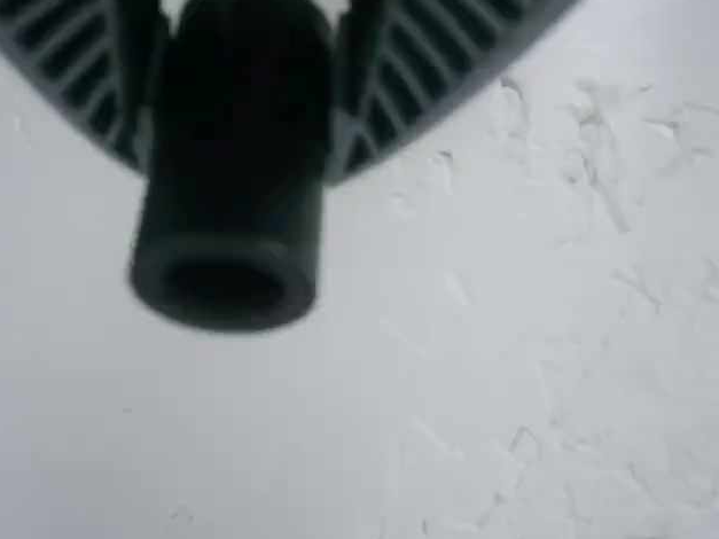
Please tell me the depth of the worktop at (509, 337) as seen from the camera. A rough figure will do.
24 centimeters
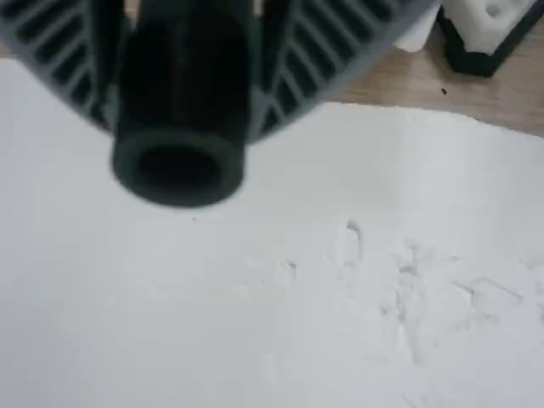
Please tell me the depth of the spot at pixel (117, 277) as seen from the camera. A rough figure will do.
24 centimeters
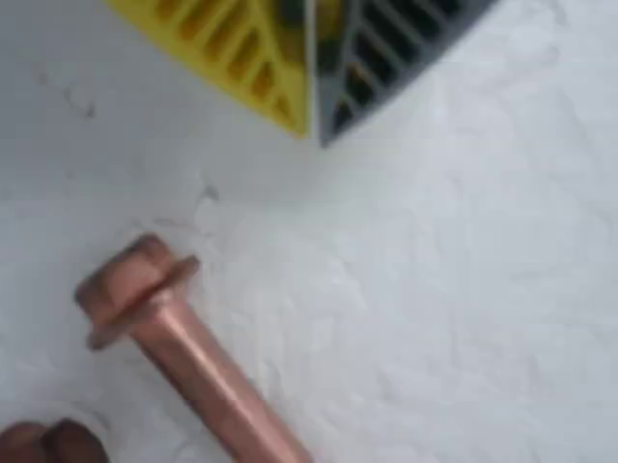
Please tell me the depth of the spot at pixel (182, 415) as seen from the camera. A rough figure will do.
14 centimeters
